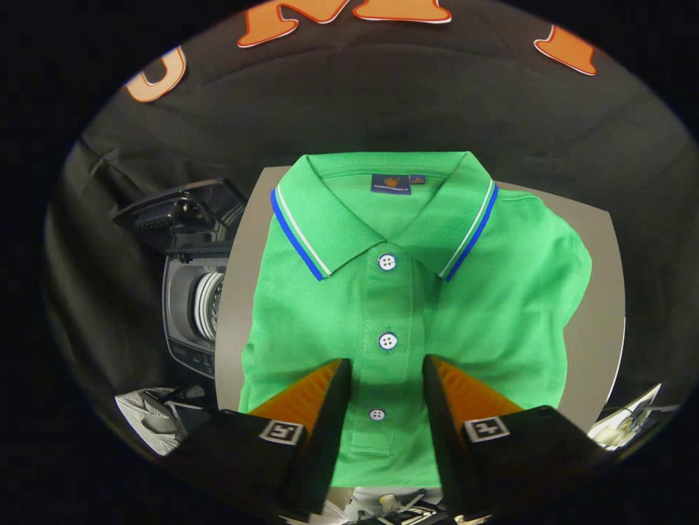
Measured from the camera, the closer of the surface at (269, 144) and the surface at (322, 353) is the surface at (322, 353).
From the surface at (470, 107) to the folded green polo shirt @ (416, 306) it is 496 millimeters.
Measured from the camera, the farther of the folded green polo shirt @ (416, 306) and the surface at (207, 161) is the surface at (207, 161).
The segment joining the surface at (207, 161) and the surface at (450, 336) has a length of 866 millimeters.
